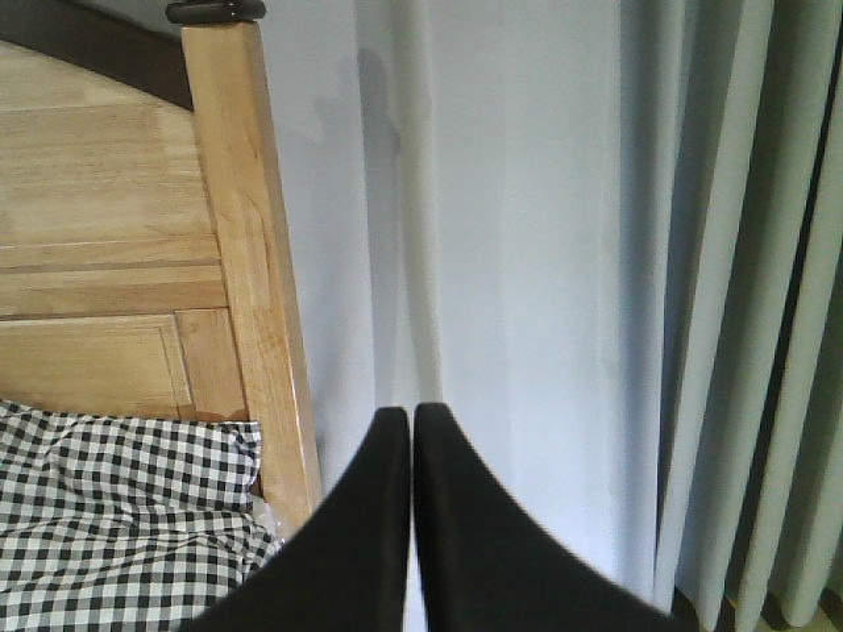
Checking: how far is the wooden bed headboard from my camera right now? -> 70.3 centimetres.
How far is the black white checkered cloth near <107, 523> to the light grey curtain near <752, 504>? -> 91.2 centimetres.
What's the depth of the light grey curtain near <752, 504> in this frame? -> 102.0 centimetres.
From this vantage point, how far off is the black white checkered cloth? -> 68.0 centimetres.
